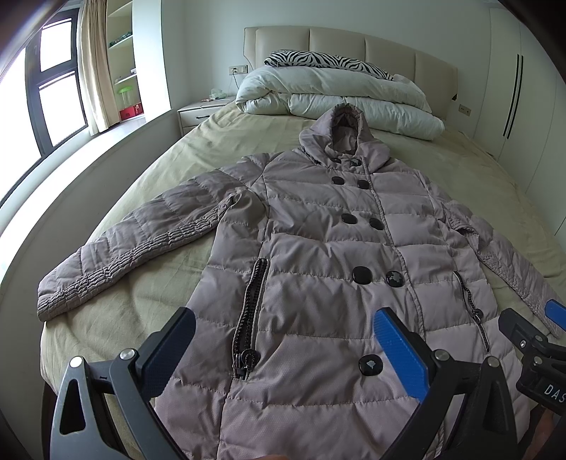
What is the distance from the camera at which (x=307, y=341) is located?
0.679 ft

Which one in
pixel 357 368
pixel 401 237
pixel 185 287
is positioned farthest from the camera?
pixel 401 237

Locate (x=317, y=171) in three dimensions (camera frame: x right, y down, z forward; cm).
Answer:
(7.1, -15.5, 43.2)

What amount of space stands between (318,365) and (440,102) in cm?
219.6

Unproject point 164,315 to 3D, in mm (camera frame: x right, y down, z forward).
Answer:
(-150, 89, 235)

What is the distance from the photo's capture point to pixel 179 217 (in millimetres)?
343

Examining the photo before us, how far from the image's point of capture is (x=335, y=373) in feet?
0.60

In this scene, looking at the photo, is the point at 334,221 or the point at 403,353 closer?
the point at 403,353

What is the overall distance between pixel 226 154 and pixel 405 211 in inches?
18.52

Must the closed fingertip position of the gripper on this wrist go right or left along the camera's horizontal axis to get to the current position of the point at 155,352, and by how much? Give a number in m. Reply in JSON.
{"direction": "left", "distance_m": 0.050}

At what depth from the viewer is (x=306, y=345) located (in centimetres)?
20.4

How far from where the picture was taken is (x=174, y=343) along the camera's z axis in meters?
0.08

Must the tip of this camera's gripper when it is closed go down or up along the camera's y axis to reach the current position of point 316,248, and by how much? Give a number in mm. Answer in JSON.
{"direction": "up", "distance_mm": 30}

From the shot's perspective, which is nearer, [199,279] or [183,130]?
[199,279]

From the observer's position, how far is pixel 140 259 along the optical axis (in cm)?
27.3

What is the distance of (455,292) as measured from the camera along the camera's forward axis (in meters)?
0.24

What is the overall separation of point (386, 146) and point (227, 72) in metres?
1.75

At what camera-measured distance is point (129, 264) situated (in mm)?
263

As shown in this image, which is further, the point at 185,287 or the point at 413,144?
the point at 413,144

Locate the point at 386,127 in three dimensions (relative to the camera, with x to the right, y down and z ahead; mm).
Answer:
(453, -514, 771)

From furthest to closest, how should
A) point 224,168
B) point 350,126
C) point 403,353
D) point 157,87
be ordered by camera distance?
point 157,87 → point 350,126 → point 224,168 → point 403,353

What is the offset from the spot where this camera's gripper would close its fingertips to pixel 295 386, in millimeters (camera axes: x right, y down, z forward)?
(12, 97, 42)

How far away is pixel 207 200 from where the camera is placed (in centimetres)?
37.6

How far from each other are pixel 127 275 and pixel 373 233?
0.39 metres

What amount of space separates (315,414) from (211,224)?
0.950 ft

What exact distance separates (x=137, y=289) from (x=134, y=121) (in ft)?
6.00

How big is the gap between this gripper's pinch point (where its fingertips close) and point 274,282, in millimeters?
121
